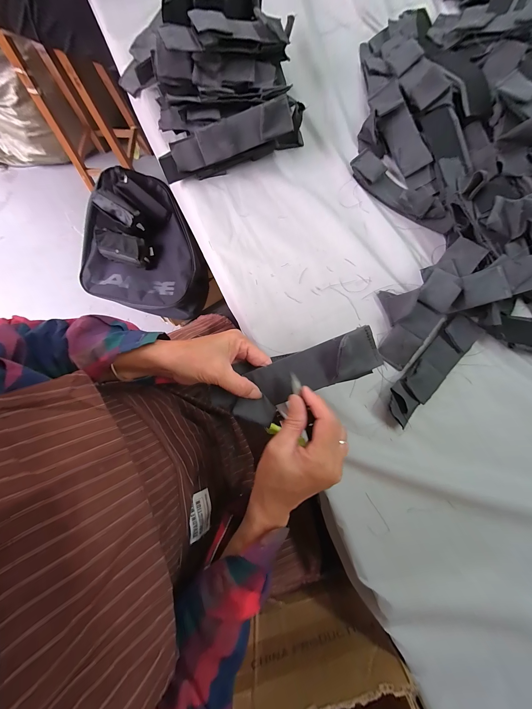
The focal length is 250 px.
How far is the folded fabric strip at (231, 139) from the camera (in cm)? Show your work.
Edges: (161, 166), (302, 116)
Actual size ~ 24.4 cm
Size in pixels = sqrt((302 - 161)**2 + (166 - 116)**2) = 150 px
Depth = focal length * actual size / size in pixels = 250 * 24.4 / 150 = 40.7 cm
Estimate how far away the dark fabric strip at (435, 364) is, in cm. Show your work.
Edges: (470, 318), (392, 416)
Actual size ~ 18.0 cm
Size in pixels = sqrt((470 - 392)**2 + (416 - 318)**2) = 125 px
Depth = focal length * actual size / size in pixels = 250 * 18.0 / 125 = 36.0 cm
